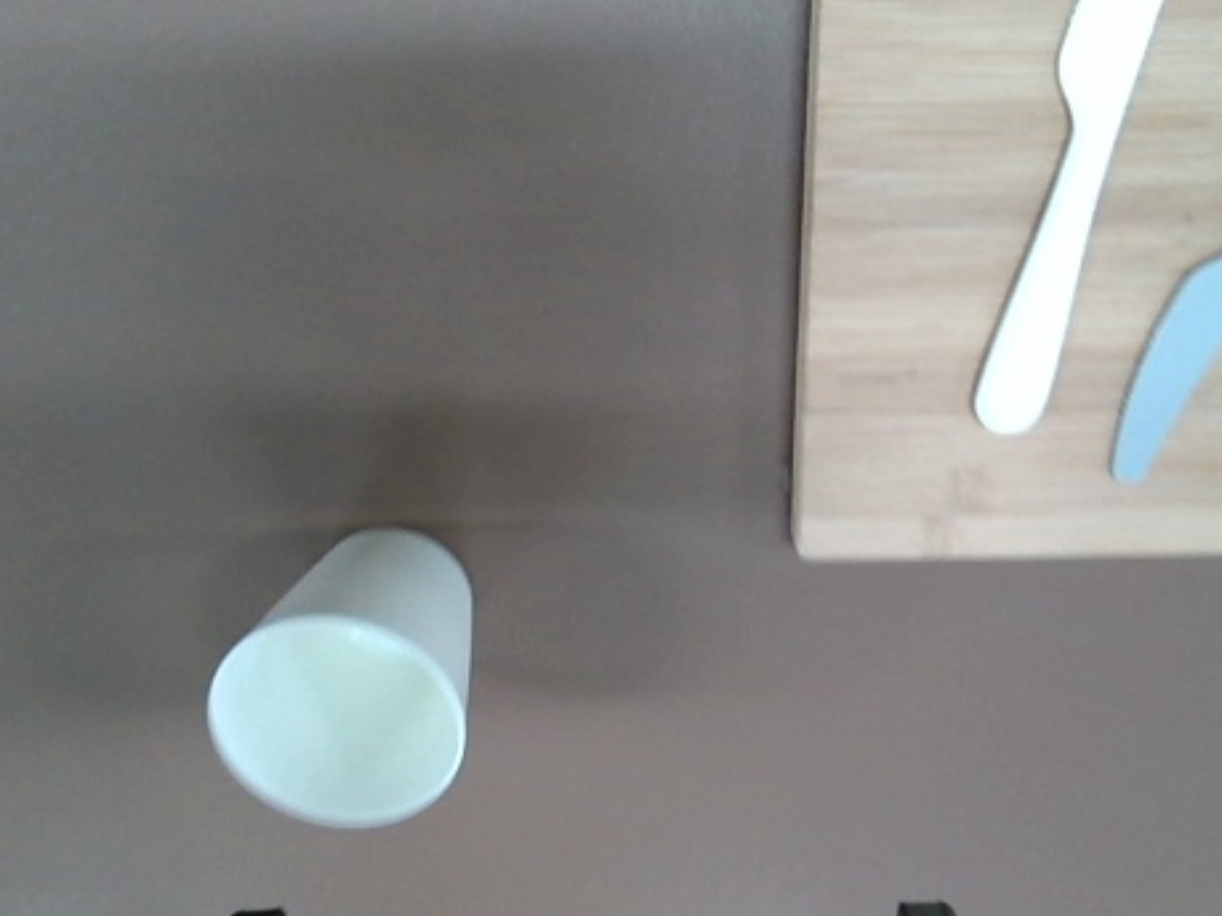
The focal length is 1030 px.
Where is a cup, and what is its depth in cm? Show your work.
Position in the image: (379, 738)
Edge pixels: (339, 544), (339, 826)
Span in the image = 826 - 544 = 282 px
True span ≈ 9.3 cm
Depth = focal length * true span / span in the image = 1030 * 9.3 / 282 = 34.0 cm
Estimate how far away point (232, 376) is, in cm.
34.4
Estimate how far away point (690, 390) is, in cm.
34.8
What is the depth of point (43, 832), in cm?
43.0
